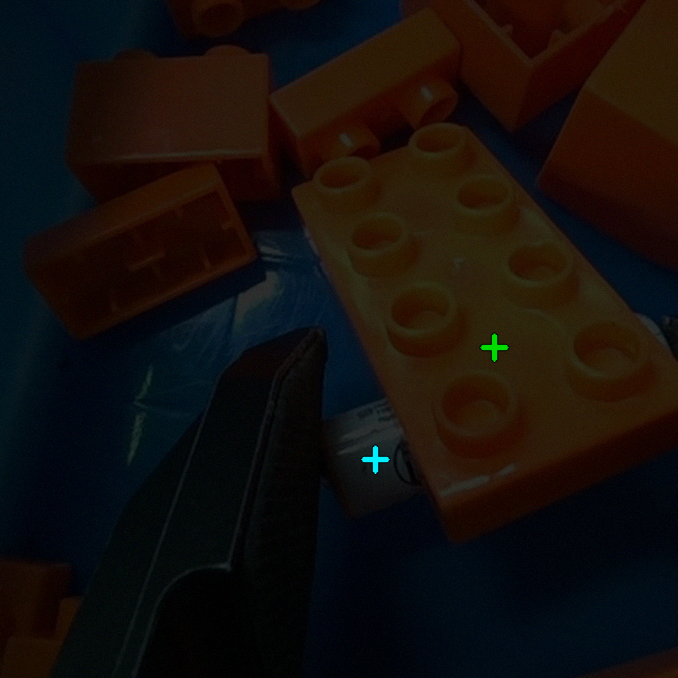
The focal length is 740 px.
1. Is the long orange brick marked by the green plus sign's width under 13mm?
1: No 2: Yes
1: No
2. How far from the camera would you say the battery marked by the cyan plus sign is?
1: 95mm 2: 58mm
1: 95mm
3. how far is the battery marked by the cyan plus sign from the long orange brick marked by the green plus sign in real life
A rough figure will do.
21mm
